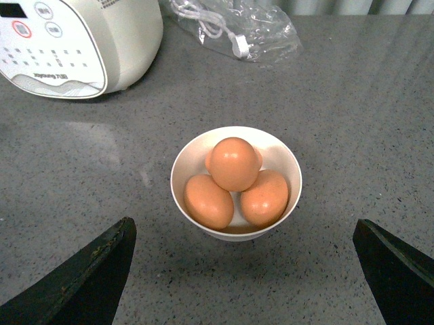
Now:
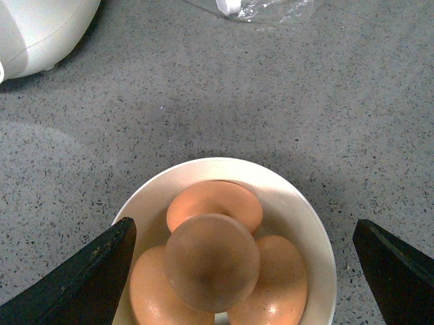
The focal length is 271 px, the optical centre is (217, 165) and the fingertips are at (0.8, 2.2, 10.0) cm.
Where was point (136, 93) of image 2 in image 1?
[181, 103]
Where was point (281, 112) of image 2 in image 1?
[275, 114]
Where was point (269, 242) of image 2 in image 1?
[266, 171]
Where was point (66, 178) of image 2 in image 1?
[138, 150]
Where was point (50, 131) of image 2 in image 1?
[126, 124]
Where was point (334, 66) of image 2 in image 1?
[311, 87]
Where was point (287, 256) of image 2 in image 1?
[276, 176]
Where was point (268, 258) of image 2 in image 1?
[265, 176]
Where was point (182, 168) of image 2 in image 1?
[214, 132]
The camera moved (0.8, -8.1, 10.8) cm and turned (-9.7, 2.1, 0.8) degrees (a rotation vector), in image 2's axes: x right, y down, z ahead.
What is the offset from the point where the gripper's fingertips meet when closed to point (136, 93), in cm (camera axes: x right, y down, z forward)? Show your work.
Match in image 1: (181, 103)
Lens distortion: small
Corrected for the turn = (181, 103) rotated by (9.7, -2.1, -0.8) degrees = (167, 52)
Disparity in y = 52 - 93 = -41 px
Pixels from centre = 52 - 165 = -113 px
Depth = (focal length * move down - pixels from centre * move ahead) / disparity = (271 * (-8.1) - (-113) * 10.8) / (-41) = (-2195.1 - (-1220.4)) / (-41) = -974.7 / (-41) = 23.8 cm
Right of the camera: about -7.2 cm
Down from the camera: about -6.5 cm
Offset = (right, down, depth) - fingertips = (-7.2, -6.5, 23.8) - (0.8, 2.2, 10.0) = (-8.0, -8.7, 13.8) cm
Would the fingertips close on that exact spot? no
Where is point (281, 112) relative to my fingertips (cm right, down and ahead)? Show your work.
Match in image 1: (275, 114)
Lens distortion: small
Corrected for the turn = (275, 114) rotated by (9.7, -2.1, -0.8) degrees = (266, 64)
Disparity in y = 64 - 112 = -48 px
Pixels from centre = 64 - 165 = -101 px
Depth = (focal length * move down - pixels from centre * move ahead) / disparity = (271 * (-8.1) - (-101) * 10.8) / (-48) = (-2195.1 - (-1090.8)) / (-48) = -1104.3 / (-48) = 23.0 cm
Right of the camera = (x - centre x) * depth / focal length = (281 - 217) * 23.0 / 271 = 5.4 cm
Down from the camera = (y - centre y) * depth / focal length = (112 - 165) * 23.0 / 271 = -4.5 cm
Offset = (right, down, depth) - fingertips = (5.4, -4.5, 23.0) - (0.8, 2.2, 10.0) = (4.6, -6.7, 13.0) cm
Would the fingertips close on that exact spot? no
